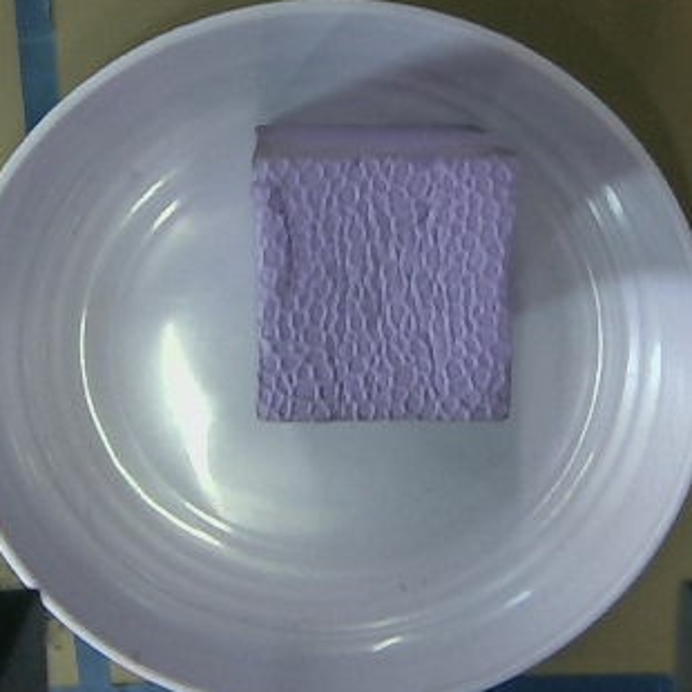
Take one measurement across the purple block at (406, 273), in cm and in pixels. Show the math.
Actual size ≈ 5.2 cm
Endpoints: (260, 273), (507, 273)
Apparent size = 507 - 260 = 247 px
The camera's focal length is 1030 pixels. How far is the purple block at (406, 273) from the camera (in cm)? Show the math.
Depth = focal length × actual size / apparent size = 1030 × 5.2 / 247 = 21.7 cm
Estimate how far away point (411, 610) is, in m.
0.300
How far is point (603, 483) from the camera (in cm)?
28.5
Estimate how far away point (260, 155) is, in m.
0.228
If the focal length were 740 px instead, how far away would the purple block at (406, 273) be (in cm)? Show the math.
Depth = focal length × actual size / apparent size = 740 × 5.2 / 247 = 15.6 cm
